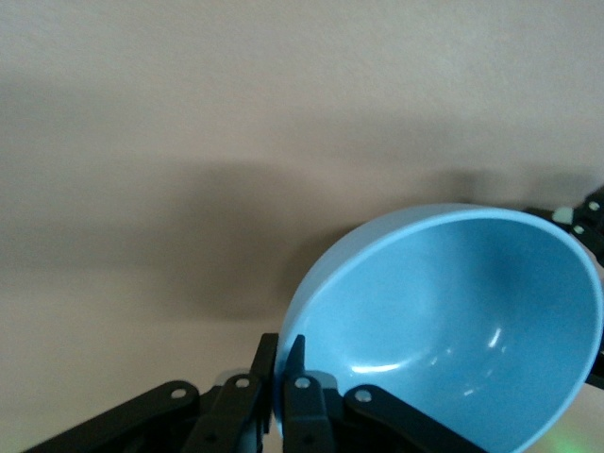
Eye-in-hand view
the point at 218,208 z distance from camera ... 28 centimeters.
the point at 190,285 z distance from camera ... 30 centimeters.
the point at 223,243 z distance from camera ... 29 centimeters.
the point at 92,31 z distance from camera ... 22 centimeters.
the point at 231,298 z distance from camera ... 31 centimeters.
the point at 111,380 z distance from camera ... 32 centimeters.
